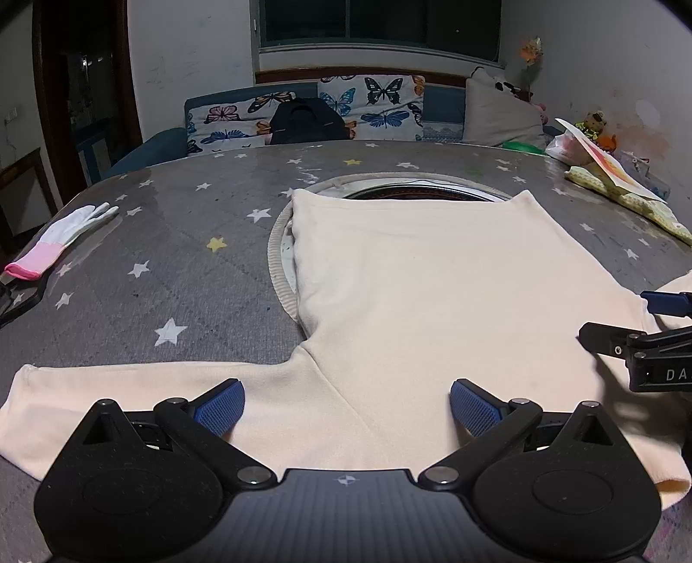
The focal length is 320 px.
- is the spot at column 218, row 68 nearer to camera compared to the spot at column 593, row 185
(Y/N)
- N
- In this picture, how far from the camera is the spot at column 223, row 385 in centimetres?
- 11.8cm
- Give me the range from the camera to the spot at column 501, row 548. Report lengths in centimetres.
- 3.7cm
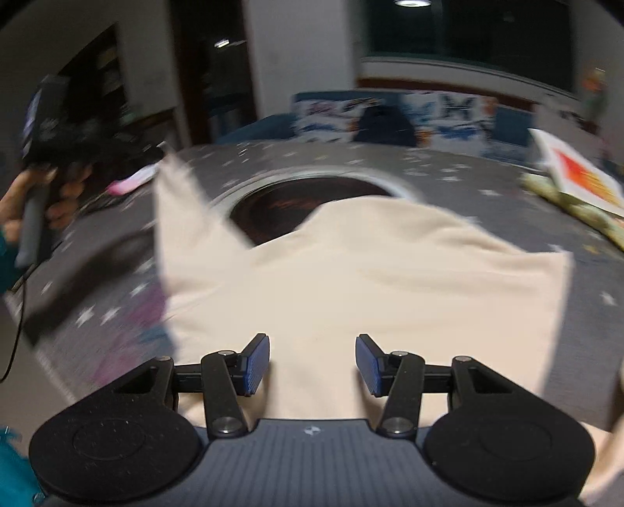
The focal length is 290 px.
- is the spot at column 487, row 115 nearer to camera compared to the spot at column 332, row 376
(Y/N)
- N
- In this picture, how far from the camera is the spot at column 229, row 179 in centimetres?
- 48.5cm
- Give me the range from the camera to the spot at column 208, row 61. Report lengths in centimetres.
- 297.8cm
